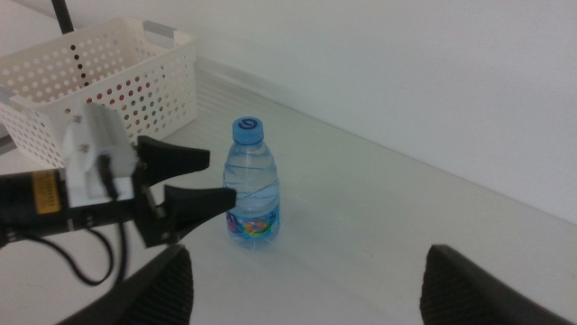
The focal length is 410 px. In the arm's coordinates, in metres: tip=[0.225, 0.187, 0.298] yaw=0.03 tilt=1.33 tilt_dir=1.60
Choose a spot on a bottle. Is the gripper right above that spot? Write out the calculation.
Bottle: at (253, 219)
Spot straight below the gripper: below the picture
Offset right in the picture ≈ -0.043 m
Offset up in the picture ≈ 0.256 m
Picture right, in the arm's axes = (cos(yaw), sin(yaw)) = (cos(0.03), sin(0.03)) = (1.000, 0.030)
Picture up, in the arm's axes = (-sin(yaw), cos(yaw)) = (-0.030, 1.000)
Move = offset right × picture right + offset up × picture up = -0.043 × (1.000, 0.030) + 0.256 × (-0.030, 1.000) = (-0.051, 0.255) m
Goal = tip + move = (0.225, 0.187) + (-0.051, 0.255) = (0.174, 0.442) m
Distance to move = √((-0.051)² + 0.255²) = 0.260 m
Lined up (within 0.02 m)? 0.260 ≥ 0.02, so no
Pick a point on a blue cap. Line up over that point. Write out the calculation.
Blue cap: at (247, 125)
Spot straight below the gripper: below the picture
Offset right in the picture ≈ -0.048 m
Offset up in the picture ≈ 0.278 m
Picture right, in the arm's axes = (cos(yaw), sin(yaw)) = (cos(0.03), sin(0.03)) = (1.000, 0.030)
Picture up, in the arm's axes = (-sin(yaw), cos(yaw)) = (-0.030, 1.000)
Move = offset right × picture right + offset up × picture up = -0.048 × (1.000, 0.030) + 0.278 × (-0.030, 1.000) = (-0.056, 0.277) m
Goal = tip + move = (0.225, 0.187) + (-0.056, 0.277) = (0.169, 0.464) m
Distance to move = √((-0.056)² + 0.277²) = 0.283 m
Already lined up (within 0.02 m)? 0.283 ≥ 0.02, so no
